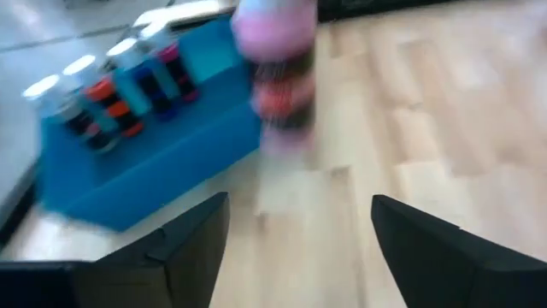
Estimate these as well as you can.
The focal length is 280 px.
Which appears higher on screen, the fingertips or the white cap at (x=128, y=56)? The white cap at (x=128, y=56)
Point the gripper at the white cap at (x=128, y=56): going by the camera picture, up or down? Up
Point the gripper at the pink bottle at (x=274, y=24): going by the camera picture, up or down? Up
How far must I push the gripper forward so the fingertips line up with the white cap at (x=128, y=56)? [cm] 22.2 cm
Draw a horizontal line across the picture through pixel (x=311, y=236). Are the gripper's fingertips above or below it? Above
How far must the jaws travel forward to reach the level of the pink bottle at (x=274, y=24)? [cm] 1.0 cm
